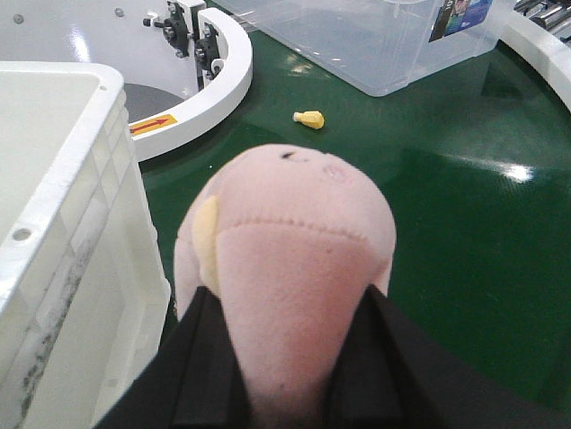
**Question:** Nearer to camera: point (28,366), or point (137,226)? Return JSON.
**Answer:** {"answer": "point (28,366)"}

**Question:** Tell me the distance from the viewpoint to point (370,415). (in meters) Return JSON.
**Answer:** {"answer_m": 0.079}

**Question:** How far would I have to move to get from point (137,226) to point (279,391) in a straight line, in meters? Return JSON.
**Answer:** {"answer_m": 0.258}

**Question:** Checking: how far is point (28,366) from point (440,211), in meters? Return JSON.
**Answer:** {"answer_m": 0.445}

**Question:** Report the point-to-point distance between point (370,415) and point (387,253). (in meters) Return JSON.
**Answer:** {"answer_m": 0.037}

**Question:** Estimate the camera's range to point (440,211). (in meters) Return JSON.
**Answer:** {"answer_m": 0.520}

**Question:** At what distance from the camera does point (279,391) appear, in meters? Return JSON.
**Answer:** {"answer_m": 0.092}

